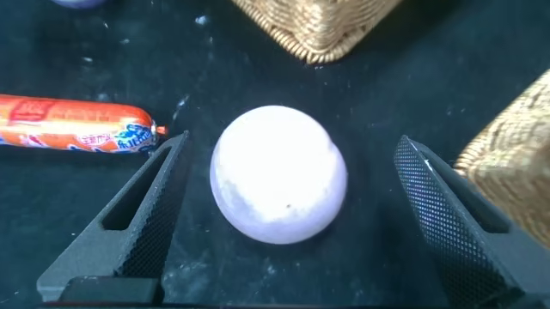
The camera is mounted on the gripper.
Tell me if the ball @ (279, 185) would slide into a 3.2 centimetres opening without touching the sides. (yes/no)
no
What's the depth to the ball @ (279, 185)? Use a full sentence.
Looking through the camera, the ball @ (279, 185) is about 12.1 centimetres away.
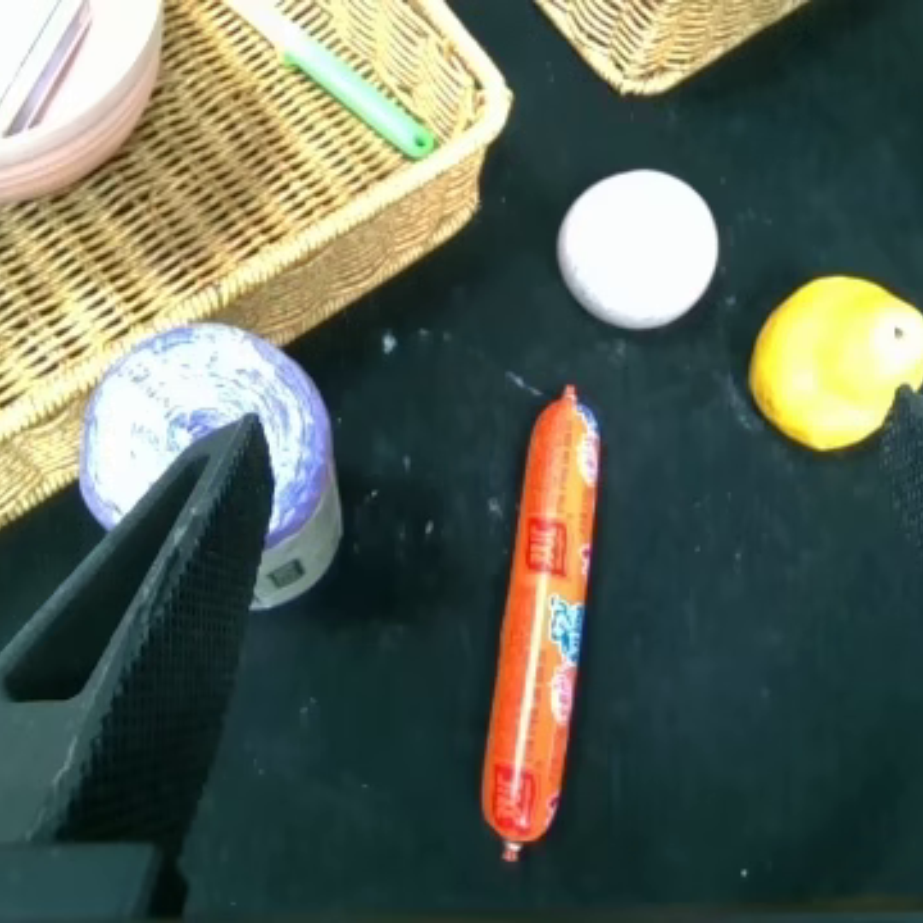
Tell me if the orange sausage @ (547, 616) would slide into a 5 centimetres opening without touching the sides. (yes/no)
yes
What's the depth to the orange sausage @ (547, 616)? Use a full sentence.
Looking through the camera, the orange sausage @ (547, 616) is about 30.2 centimetres away.
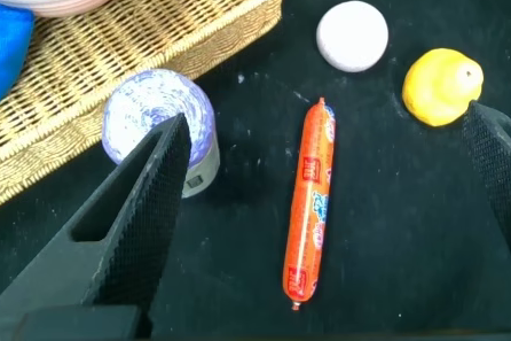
What's the depth to the orange sausage @ (312, 203)? Use a full sentence.
Looking through the camera, the orange sausage @ (312, 203) is about 30.1 centimetres away.
